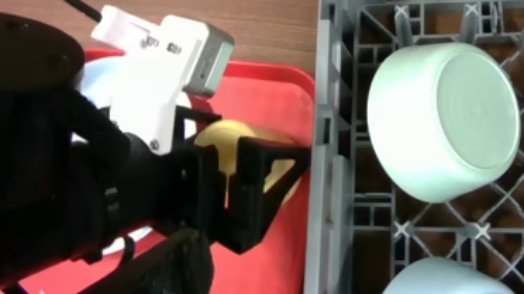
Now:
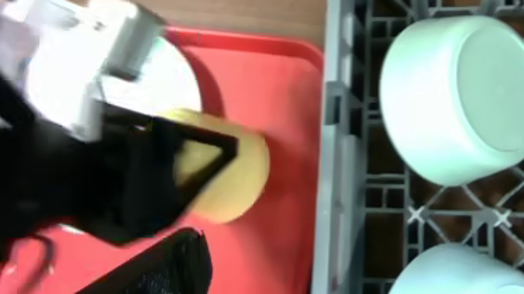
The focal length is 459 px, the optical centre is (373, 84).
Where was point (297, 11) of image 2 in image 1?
[289, 39]
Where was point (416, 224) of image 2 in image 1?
[402, 239]
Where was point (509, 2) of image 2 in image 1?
[486, 29]
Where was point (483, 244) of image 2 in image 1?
[467, 258]
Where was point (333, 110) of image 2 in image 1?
[323, 131]
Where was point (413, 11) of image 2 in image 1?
[398, 39]
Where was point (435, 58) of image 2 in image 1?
[418, 82]
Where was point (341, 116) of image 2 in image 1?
[331, 137]
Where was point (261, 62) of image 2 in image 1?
[253, 87]
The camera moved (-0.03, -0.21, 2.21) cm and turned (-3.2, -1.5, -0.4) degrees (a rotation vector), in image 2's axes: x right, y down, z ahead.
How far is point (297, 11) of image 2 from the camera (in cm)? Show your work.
In image 1: (289, 39)
Lens distortion: small
Corrected for the turn = (289, 39) rotated by (3.2, 1.5, 0.4) degrees = (301, 13)
Parallax in x = 301 − 297 = 4 px, too small to triangulate
Depth by eye ≈ 43.2 cm
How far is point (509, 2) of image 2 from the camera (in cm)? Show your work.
In image 1: (486, 29)
Lens distortion: small
Corrected for the turn = (486, 29) rotated by (3.2, 1.5, 0.4) degrees = (500, 3)
Parallax in x = 500 − 509 = -9 px, too small to triangulate
Depth by eye ≈ 38.9 cm
